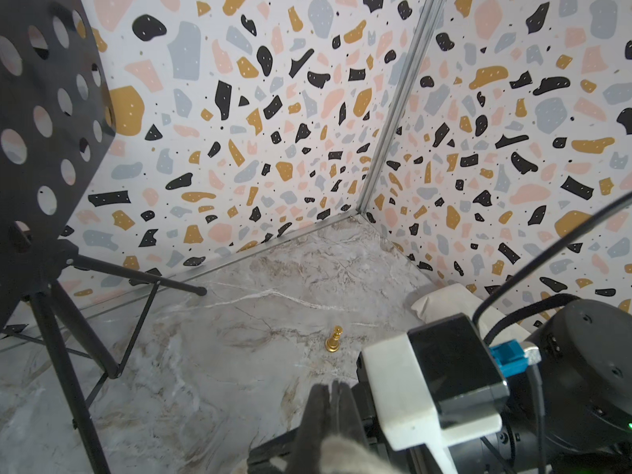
In terms of distance from the camera, does the spot at pixel (420,294) exceed the spot at pixel (89,125)?
Yes.
What distance is the spot at pixel (169,236) from the camera at? A rough figure will do.
22 in.
how far between the spot at pixel (181,148) and the spot at pixel (169,236)
A rough figure will do.
7 in.
In the actual world, the spot at pixel (358,135) is how far from the spot at pixel (420,294)? A rough figure will do.
18 in.
